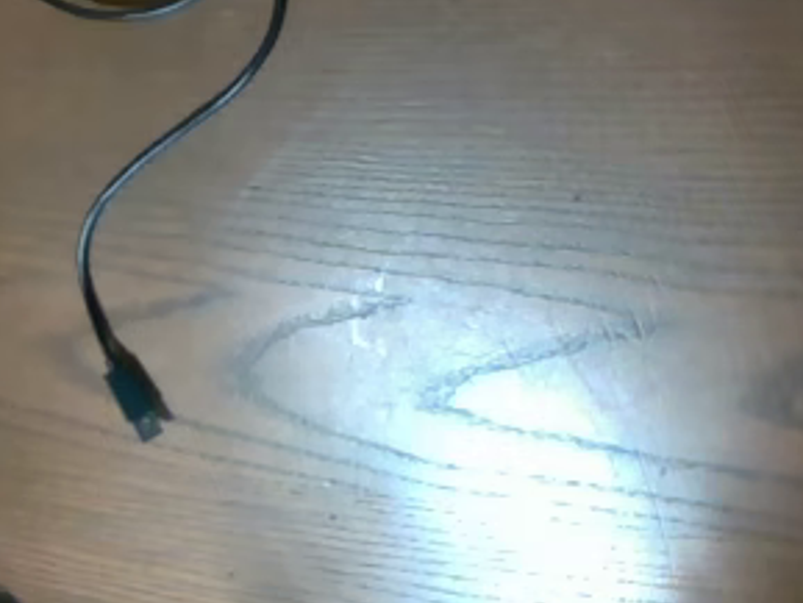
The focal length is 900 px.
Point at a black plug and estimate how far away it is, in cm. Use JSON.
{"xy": [129, 379], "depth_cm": 44.3}
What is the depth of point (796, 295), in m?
0.355
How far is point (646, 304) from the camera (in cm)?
37.1
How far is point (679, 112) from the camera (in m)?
0.351
